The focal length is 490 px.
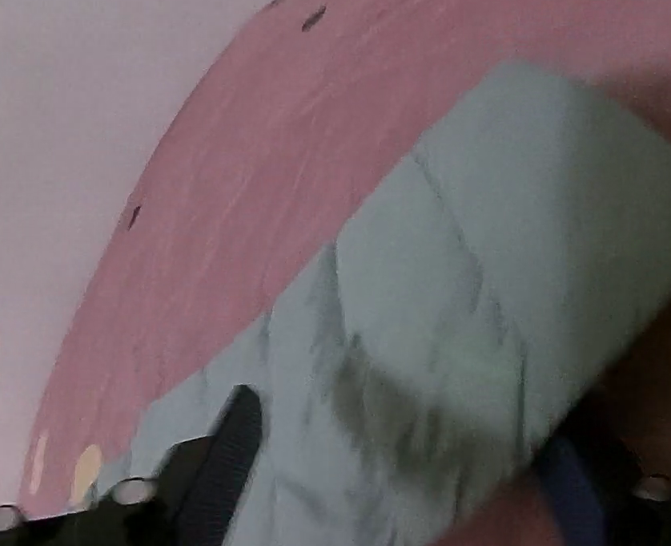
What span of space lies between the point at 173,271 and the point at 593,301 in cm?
33.5

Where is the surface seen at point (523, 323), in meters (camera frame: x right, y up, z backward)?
(0.046, -0.013, -0.114)

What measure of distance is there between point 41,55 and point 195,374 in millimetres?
665

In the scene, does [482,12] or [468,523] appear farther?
[482,12]

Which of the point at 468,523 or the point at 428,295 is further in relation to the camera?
the point at 428,295

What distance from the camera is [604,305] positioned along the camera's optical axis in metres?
0.100

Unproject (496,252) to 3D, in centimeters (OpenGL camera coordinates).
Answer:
(4.4, 0.6, -13.0)

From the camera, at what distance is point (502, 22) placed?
7.52 inches

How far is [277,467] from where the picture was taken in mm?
166

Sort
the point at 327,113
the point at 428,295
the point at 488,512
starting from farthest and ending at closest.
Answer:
the point at 327,113 → the point at 428,295 → the point at 488,512

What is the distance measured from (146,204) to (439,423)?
57.4cm

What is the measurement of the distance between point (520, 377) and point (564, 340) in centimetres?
1.4

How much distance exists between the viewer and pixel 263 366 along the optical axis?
0.664ft

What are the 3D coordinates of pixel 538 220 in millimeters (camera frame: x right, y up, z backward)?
(54, 14, -123)

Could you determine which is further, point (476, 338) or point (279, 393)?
point (279, 393)

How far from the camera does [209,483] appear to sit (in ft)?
0.283

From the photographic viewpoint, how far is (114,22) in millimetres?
661

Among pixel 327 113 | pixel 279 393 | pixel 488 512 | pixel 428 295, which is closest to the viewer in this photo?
pixel 488 512

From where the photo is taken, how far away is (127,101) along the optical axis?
709 mm

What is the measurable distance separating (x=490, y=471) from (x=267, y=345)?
4.84 inches

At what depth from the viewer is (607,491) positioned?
6.5 centimetres

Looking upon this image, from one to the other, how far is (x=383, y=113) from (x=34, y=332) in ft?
2.432

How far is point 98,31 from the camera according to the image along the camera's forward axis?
65.3cm
